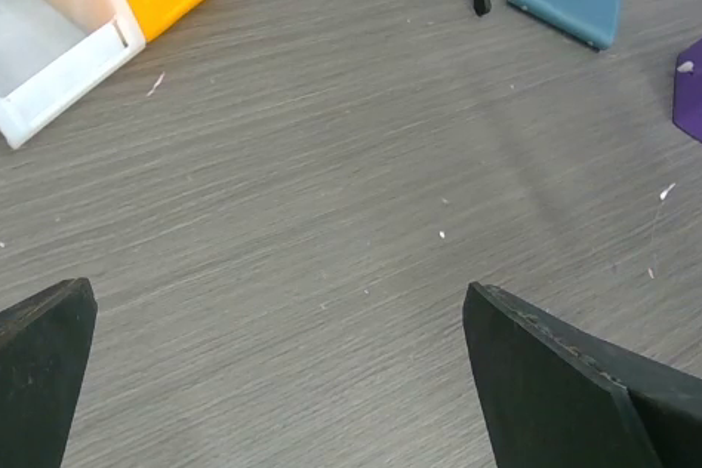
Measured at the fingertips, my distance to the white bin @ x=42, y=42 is 15.1 in.
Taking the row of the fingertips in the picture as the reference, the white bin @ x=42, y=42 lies above it.
